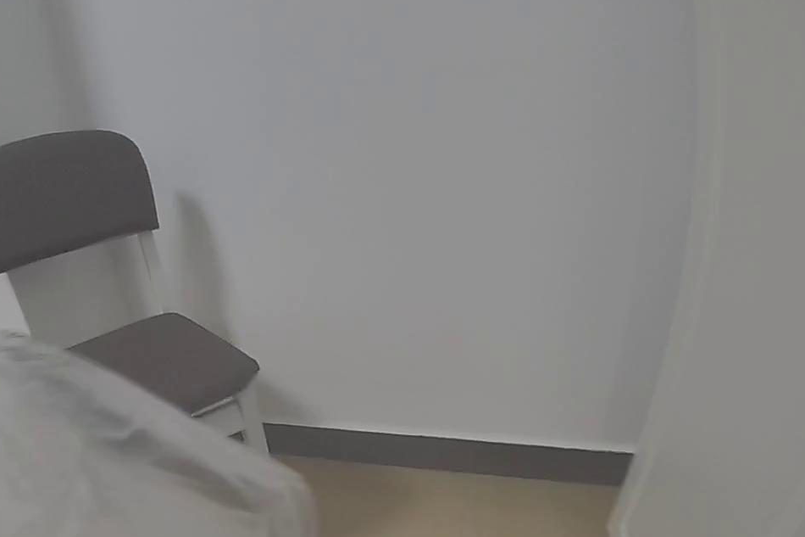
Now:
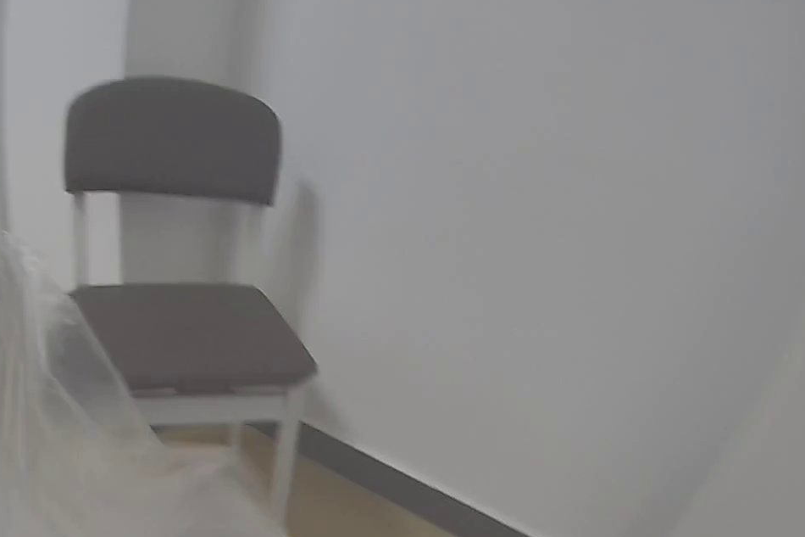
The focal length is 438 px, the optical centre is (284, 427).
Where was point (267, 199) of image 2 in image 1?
[152, 223]
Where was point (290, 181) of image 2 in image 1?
[167, 198]
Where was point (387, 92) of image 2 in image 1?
[228, 78]
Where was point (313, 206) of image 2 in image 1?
[198, 214]
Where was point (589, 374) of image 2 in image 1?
[518, 271]
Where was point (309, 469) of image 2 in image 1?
[289, 464]
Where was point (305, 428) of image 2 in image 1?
[269, 428]
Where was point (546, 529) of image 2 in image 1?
[536, 431]
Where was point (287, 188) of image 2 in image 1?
[167, 206]
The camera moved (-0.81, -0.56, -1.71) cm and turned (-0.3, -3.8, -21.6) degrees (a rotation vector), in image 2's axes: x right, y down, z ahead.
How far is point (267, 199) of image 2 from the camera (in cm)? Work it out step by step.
Match in image 1: (152, 223)
Lens distortion: too large to triangulate
Estimated depth ≈ 76.9 cm
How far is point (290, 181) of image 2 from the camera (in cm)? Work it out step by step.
Match in image 1: (167, 198)
Lens distortion: too large to triangulate
Estimated depth ≈ 85.0 cm
